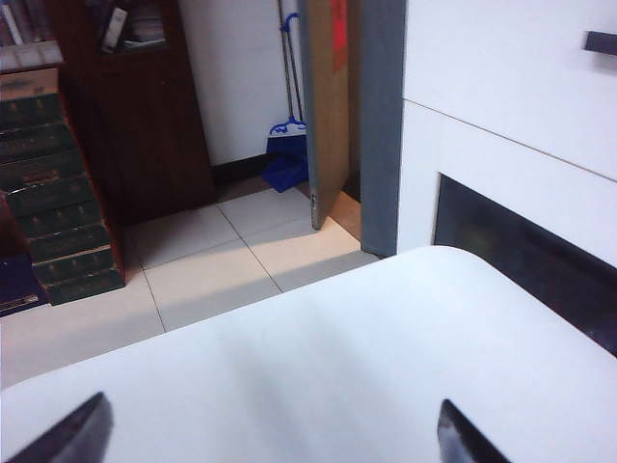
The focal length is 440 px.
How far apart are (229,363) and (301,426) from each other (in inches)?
3.30

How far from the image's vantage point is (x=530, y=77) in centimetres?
37.9

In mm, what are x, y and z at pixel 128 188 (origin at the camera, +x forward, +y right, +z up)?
(2048, -862, 193)

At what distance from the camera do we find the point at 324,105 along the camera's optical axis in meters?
1.84

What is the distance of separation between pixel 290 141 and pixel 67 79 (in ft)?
3.73

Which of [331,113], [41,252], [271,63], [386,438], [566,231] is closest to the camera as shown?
[386,438]

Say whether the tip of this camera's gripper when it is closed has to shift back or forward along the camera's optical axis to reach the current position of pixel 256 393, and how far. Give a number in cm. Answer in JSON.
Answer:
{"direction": "forward", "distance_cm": 23.6}

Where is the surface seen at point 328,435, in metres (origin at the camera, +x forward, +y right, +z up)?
(0.299, 0.010, -0.140)

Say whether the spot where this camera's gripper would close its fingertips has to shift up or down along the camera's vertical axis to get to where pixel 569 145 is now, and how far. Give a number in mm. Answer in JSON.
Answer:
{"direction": "up", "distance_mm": 108}

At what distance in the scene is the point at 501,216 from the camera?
1.512 feet

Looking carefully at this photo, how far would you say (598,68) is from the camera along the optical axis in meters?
0.33

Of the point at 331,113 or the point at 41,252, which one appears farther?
the point at 331,113

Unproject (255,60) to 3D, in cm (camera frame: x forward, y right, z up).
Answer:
(221.0, -29.1, 85.3)

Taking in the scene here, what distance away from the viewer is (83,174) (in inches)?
59.39

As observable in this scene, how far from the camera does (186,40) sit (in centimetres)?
198.8

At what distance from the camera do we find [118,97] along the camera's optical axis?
1.85 metres

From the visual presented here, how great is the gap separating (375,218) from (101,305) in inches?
42.21

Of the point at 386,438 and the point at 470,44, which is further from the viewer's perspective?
the point at 470,44

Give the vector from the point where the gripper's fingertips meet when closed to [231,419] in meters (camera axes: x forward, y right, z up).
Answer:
(0.218, -0.050, -0.098)

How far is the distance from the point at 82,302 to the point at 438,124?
159.1 cm

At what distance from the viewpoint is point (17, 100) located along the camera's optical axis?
1.32 metres

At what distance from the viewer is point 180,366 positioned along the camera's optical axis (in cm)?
35.7

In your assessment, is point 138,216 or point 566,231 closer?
point 566,231

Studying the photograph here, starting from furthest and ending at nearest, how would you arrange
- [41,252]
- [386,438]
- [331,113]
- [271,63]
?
1. [271,63]
2. [331,113]
3. [41,252]
4. [386,438]

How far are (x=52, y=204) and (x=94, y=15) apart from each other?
2.504 ft

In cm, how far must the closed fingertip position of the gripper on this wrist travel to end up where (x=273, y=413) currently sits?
24.1

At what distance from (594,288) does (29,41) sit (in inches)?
75.17
